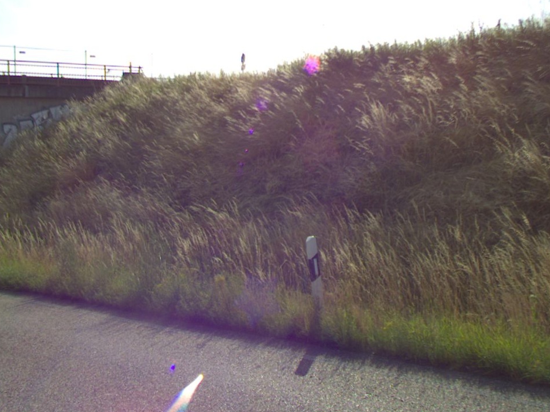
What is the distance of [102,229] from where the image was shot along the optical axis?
1398 centimetres

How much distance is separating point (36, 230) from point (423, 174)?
1017 cm

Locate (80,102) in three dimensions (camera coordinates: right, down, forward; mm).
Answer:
(-9826, -5097, 28280)

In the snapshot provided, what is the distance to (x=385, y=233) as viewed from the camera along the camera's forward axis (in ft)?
32.7

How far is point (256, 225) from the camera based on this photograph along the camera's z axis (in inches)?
467

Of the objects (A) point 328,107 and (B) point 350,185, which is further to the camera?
(A) point 328,107

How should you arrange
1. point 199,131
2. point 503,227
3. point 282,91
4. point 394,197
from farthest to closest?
point 282,91, point 199,131, point 394,197, point 503,227

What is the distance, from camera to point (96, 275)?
883cm

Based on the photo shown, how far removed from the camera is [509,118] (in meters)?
11.4

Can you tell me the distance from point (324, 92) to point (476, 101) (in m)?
4.40

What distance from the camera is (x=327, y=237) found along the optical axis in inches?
382

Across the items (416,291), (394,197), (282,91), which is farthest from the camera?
(282,91)

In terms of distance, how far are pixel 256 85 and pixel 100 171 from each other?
5.69 m

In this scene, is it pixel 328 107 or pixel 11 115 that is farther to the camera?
pixel 11 115

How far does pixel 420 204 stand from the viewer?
10.4m

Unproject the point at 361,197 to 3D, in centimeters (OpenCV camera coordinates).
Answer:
(161, -17, 1110)

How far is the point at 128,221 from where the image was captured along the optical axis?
43.0 ft

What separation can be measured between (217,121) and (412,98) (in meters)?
5.78

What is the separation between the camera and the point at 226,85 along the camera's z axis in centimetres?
1953

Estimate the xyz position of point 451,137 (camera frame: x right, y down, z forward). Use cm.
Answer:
(344, -133, 1168)

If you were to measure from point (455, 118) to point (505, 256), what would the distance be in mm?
4749

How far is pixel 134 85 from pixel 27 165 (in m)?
6.51

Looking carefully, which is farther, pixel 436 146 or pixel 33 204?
pixel 33 204
